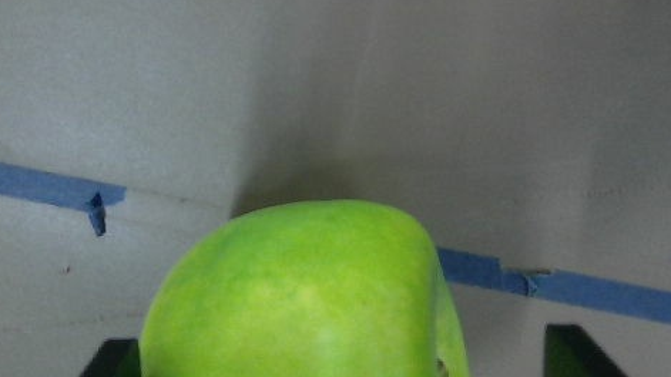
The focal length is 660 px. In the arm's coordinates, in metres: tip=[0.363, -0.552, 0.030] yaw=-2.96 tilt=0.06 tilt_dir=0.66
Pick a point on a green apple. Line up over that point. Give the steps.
Green apple: at (304, 326)
Where the gripper would land: (338, 343)
Gap right in the image ≈ -0.008 m
Gap up in the image ≈ 0.013 m
Image right, in the arm's axes = (cos(yaw), sin(yaw)) = (cos(-2.96), sin(-2.96)) = (-0.984, -0.181)
Image up, in the arm's axes = (-sin(yaw), cos(yaw)) = (0.181, -0.984)
Move = gap right · image right + gap up · image up = -0.008 · (-0.984, -0.181) + 0.013 · (0.181, -0.984) = (0.010, -0.011) m
Target = tip + move = (0.363, -0.552) + (0.010, -0.011) = (0.373, -0.563) m
Length of the move = √(0.010² + (-0.011)²) = 0.015 m
Already lined up (within 0.02 m)? 0.015 < 0.02, so yes
